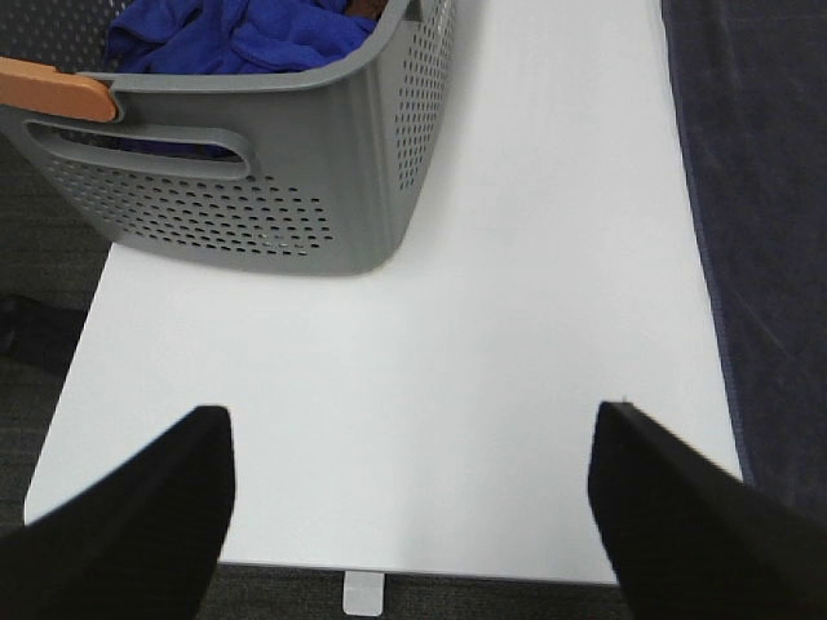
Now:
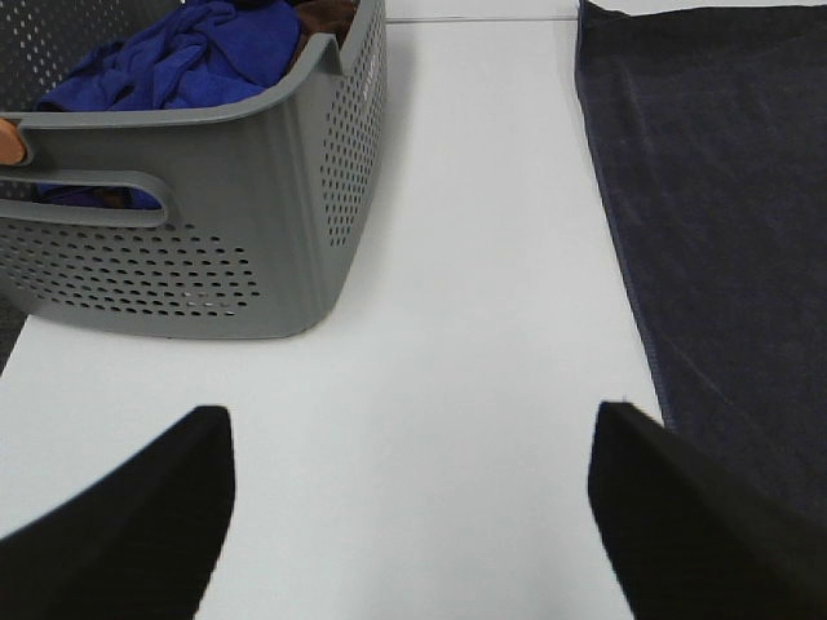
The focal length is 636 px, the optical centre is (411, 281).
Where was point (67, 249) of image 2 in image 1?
[152, 192]
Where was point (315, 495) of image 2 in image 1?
[383, 427]
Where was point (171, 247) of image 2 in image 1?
[250, 195]
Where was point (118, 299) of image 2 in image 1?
[199, 236]
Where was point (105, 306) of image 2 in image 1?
[186, 241]
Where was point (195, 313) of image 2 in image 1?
[271, 251]
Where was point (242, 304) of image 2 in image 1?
[315, 245]
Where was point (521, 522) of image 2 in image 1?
[575, 464]
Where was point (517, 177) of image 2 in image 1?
[590, 110]
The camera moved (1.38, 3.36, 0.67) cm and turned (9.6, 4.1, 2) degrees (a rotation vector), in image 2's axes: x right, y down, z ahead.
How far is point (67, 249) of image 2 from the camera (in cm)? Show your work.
In image 1: (152, 192)
Lens distortion: small
With the camera's turn undone = (152, 192) rotated by (-9.6, -4.1, -2) degrees = (98, 308)
Parallax in y = 308 - 249 = 59 px
Pixels from centre = 308 - 281 = 27 px
Depth = (focal length * move down - pixels from centre * move ahead) / parallax = (636 * 3.36 - 27 * 0.67) / 59 = (2136.96 - 18.09) / 59 = 2118.87 / 59 = 35.9 cm
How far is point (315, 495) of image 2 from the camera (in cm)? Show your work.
In image 1: (383, 427)
Lens distortion: small
With the camera's turn undone = (383, 427) rotated by (-9.6, -4.1, -2) degrees = (342, 548)
Parallax in y = 548 - 495 = 53 px
Pixels from centre = 548 - 281 = 267 px
Depth = (focal length * move down - pixels from centre * move ahead) / parallax = (636 * 3.36 - 267 * 0.67) / 53 = (2136.96 - 178.89) / 53 = 1958.07 / 53 = 36.9 cm
